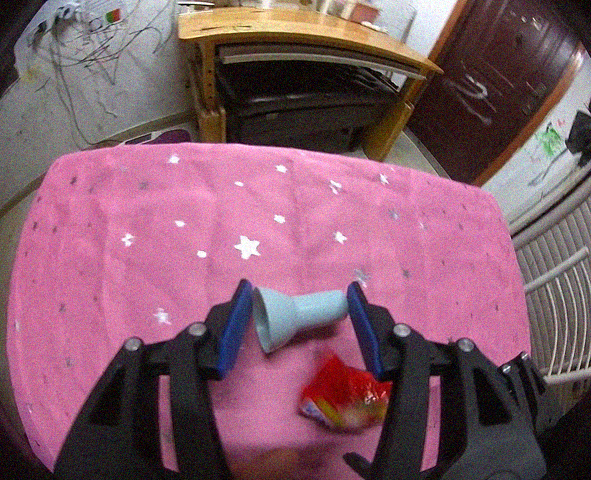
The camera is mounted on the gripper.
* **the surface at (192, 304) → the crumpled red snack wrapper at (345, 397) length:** 97 mm.
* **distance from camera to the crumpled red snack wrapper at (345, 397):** 90 mm.
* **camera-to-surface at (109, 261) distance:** 112 mm.
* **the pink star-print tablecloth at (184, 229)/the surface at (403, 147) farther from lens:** The surface at (403, 147).
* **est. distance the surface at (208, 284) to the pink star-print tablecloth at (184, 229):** 41 mm.
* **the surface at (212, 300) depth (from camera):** 120 mm.
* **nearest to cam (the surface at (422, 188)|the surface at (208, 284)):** The surface at (208, 284).
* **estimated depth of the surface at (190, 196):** 146 mm.
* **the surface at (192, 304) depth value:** 116 mm.
